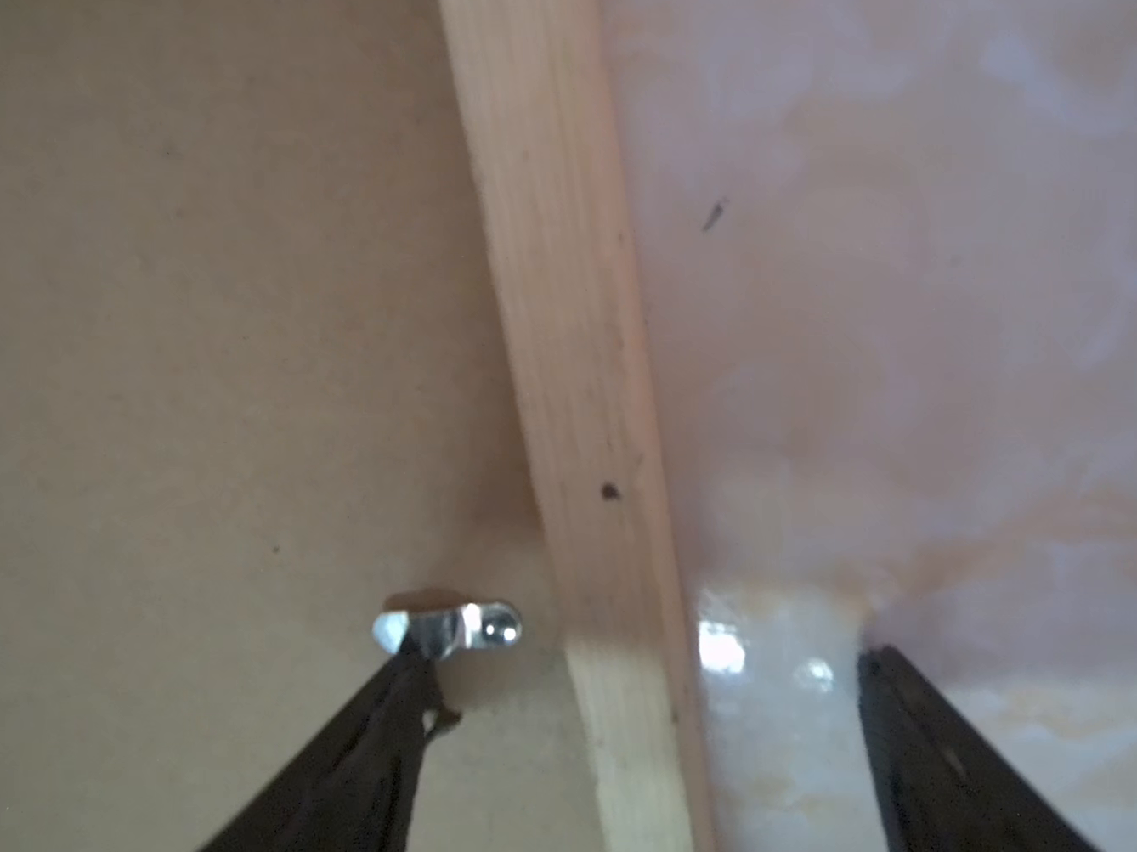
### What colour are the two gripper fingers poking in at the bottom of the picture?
The gripper fingers are black or very dark grey.

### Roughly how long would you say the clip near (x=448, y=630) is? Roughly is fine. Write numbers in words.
one inch

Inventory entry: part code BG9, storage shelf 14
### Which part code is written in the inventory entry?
The part code is BG9.

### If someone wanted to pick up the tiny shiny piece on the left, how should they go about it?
Pinch it lightly by its sides and lift slowly so it doesn't slip or bend.

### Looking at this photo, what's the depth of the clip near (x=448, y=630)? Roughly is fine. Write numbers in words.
four inches

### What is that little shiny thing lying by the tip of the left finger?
A small metal clip

